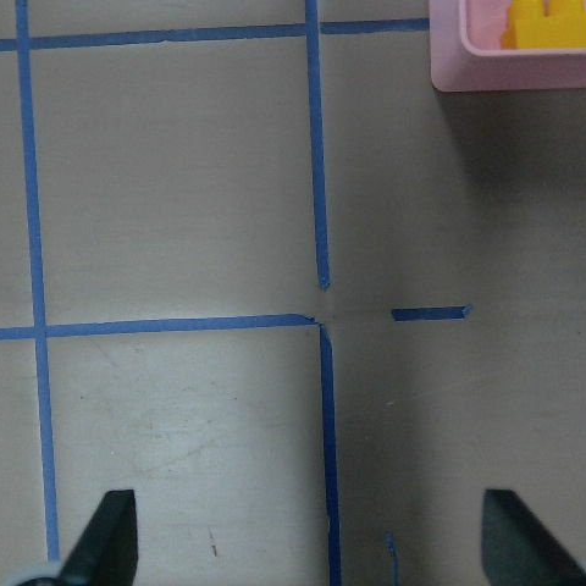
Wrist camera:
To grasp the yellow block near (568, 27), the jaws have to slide right.
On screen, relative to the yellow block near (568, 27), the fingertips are lower.
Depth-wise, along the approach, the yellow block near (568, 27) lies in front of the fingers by 30.9 cm.
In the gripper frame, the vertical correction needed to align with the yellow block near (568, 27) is 23.3 cm up.
